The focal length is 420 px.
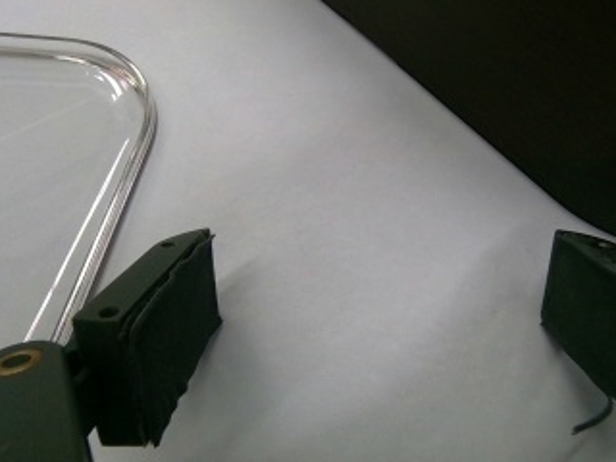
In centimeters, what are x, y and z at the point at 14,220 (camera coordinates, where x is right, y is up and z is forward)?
(-8.2, 0.3, 12.4)

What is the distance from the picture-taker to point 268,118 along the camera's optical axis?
13.5 cm

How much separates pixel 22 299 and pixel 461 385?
0.111 meters

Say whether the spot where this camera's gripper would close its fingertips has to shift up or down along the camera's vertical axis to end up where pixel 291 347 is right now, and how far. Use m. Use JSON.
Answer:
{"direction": "down", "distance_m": 0.020}

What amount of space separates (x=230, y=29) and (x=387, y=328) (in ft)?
0.405

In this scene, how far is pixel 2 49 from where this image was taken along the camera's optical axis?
160 millimetres

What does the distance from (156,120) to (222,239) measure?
0.051 metres

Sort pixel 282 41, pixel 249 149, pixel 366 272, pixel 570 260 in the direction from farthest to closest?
pixel 282 41
pixel 249 149
pixel 366 272
pixel 570 260

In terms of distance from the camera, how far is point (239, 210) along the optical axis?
12.0cm

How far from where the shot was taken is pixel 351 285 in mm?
106

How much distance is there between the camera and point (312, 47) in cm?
15.0

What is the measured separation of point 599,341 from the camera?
7.1 centimetres

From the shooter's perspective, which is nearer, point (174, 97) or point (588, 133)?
point (588, 133)

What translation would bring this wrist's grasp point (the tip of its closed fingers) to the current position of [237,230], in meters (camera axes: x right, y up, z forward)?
(-0.038, 0.008, 0.004)

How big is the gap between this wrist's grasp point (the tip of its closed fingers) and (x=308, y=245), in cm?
1.9

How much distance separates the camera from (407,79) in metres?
0.138

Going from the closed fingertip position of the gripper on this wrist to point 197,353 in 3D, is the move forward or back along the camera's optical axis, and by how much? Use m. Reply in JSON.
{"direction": "back", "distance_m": 0.029}

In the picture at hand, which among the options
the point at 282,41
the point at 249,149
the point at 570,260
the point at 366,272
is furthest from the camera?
the point at 282,41

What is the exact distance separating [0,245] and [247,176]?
69mm

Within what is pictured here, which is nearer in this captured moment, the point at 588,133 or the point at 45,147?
the point at 588,133

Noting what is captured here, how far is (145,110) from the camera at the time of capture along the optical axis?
140 mm

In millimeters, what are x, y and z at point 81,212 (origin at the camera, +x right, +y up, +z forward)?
(-64, 5, 123)

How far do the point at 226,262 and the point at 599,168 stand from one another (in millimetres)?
96

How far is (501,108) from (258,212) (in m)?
0.073

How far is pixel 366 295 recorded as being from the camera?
105 millimetres

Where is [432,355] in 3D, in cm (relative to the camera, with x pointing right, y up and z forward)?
(2.9, -2.9, 9.7)

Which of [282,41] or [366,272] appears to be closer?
[366,272]
